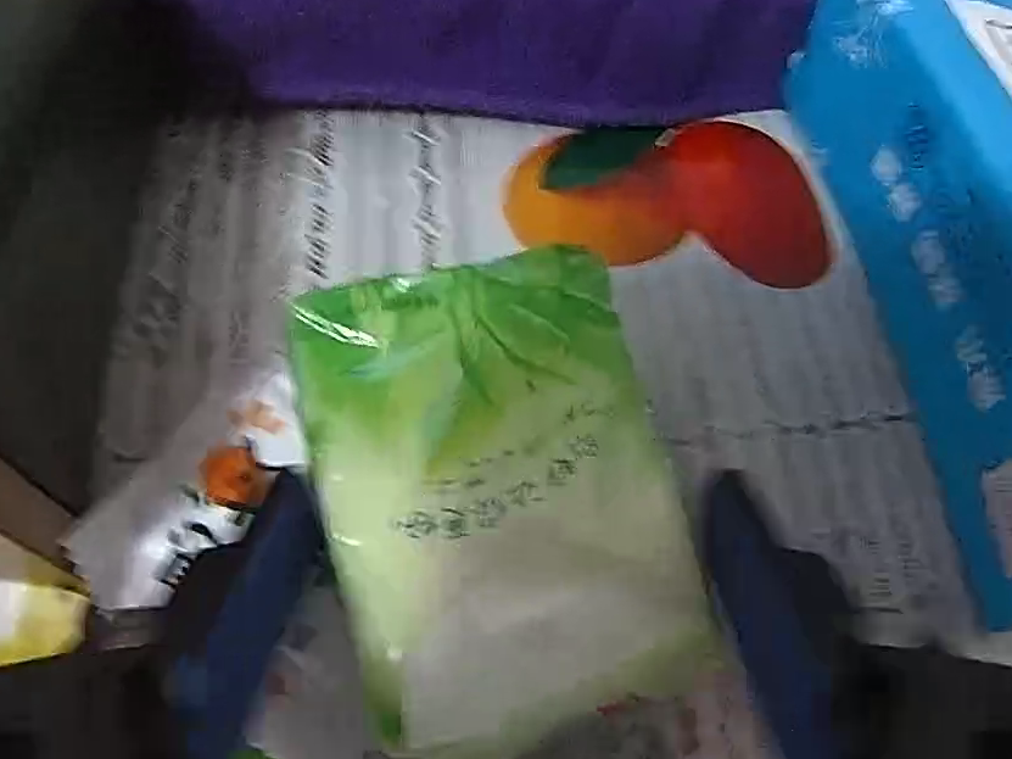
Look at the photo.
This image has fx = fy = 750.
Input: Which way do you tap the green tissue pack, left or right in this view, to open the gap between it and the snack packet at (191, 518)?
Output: right
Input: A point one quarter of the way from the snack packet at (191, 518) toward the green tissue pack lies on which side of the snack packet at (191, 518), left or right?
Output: right
